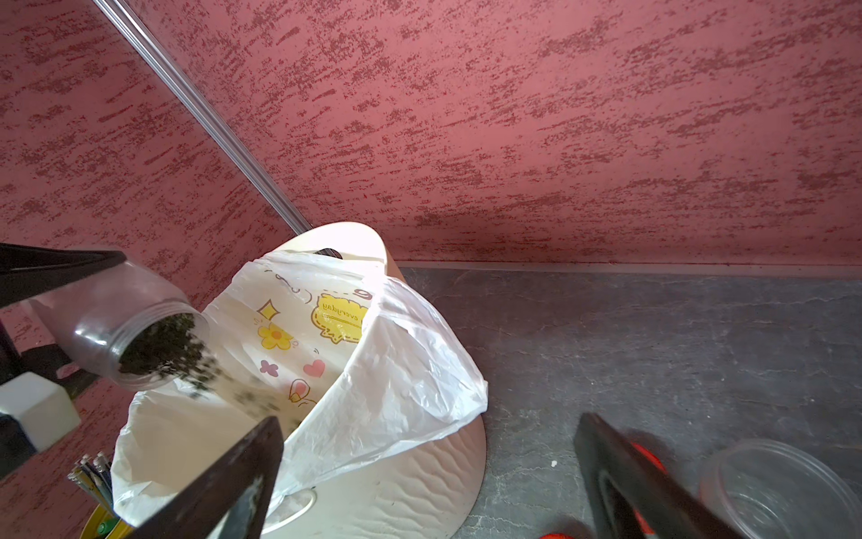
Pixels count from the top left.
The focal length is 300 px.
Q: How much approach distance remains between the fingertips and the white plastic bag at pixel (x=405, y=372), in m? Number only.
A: 0.084
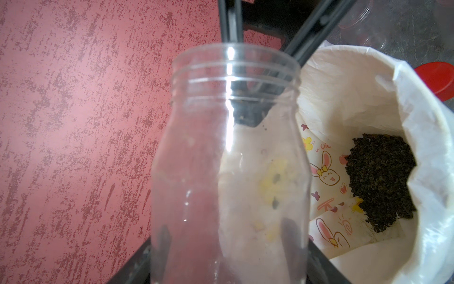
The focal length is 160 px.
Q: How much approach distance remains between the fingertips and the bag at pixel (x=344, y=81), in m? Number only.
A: 0.153
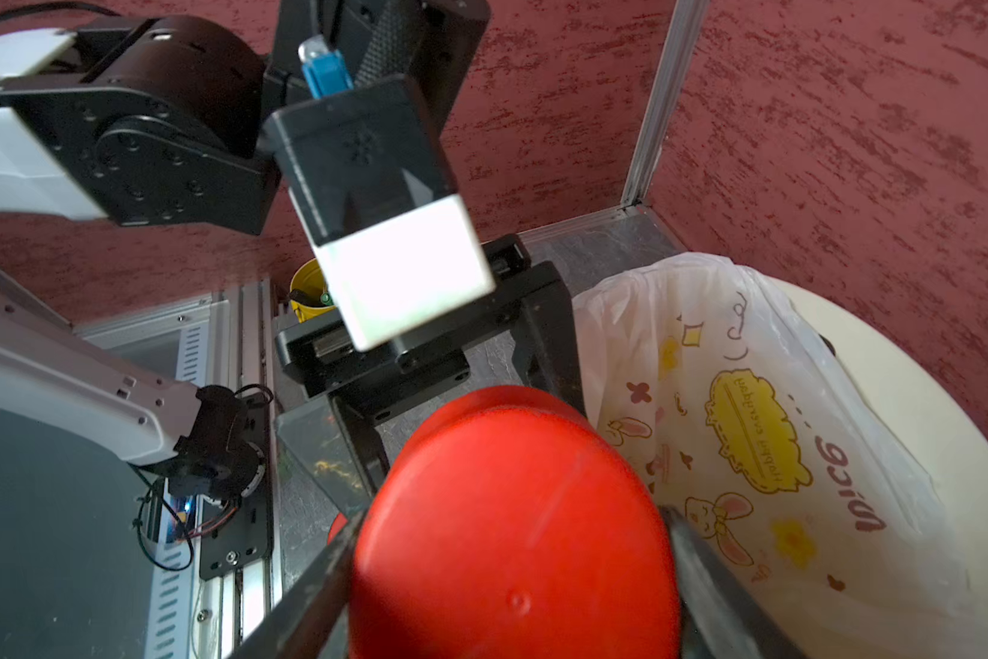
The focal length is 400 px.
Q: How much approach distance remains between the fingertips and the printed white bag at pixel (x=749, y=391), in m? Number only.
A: 0.207
